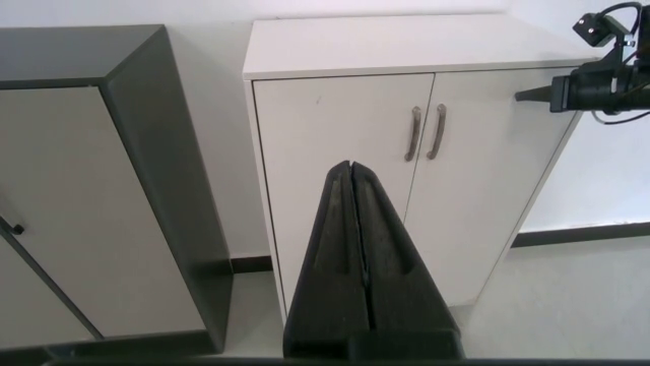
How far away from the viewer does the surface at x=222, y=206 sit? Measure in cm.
The depth is 90.2 cm.
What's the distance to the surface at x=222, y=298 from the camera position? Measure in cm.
Approximately 91.6 cm.
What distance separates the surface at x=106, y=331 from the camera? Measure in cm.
It's roughly 75.4 cm from the lens.
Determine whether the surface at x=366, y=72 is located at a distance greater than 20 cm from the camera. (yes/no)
yes
